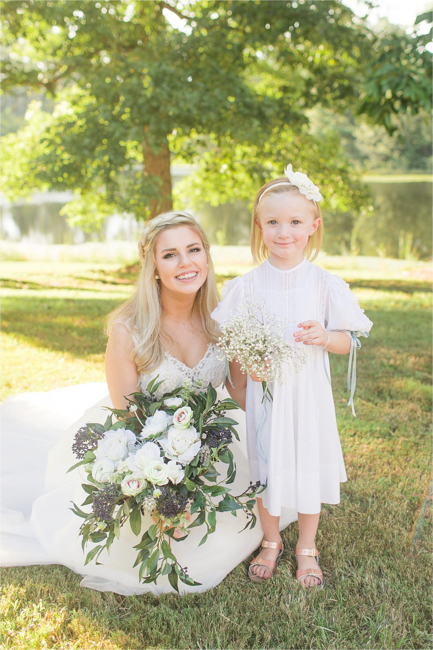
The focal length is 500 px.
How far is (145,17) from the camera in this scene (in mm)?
8039

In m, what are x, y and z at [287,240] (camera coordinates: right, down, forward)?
(0.32, -0.38, 2.25)

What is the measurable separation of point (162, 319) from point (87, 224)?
9053mm

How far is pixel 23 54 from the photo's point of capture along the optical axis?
365 inches

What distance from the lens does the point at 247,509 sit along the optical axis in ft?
8.46

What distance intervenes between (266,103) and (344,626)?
6.81m

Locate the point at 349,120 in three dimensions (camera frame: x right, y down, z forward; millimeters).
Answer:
(9876, -15136, 36719)

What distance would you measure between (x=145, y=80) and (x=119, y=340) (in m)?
5.34

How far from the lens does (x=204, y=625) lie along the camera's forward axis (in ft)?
7.35

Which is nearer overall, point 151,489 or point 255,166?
point 151,489

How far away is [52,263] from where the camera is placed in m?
11.9

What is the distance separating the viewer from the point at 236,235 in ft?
54.3

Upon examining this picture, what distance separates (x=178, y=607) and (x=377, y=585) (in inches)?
39.0

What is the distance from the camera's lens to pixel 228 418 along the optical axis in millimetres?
2246

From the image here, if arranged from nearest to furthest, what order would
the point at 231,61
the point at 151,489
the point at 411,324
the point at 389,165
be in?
the point at 151,489 < the point at 411,324 < the point at 231,61 < the point at 389,165

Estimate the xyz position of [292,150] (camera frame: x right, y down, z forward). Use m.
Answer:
(1.39, -3.20, 9.11)

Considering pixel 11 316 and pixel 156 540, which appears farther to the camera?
pixel 11 316

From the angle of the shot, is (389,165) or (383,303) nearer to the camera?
(383,303)

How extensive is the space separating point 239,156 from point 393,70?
14.5ft

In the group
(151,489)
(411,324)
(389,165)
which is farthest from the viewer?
(389,165)

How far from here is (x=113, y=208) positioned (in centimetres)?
973

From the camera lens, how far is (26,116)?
33.1ft

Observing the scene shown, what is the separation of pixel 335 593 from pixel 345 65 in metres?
8.29
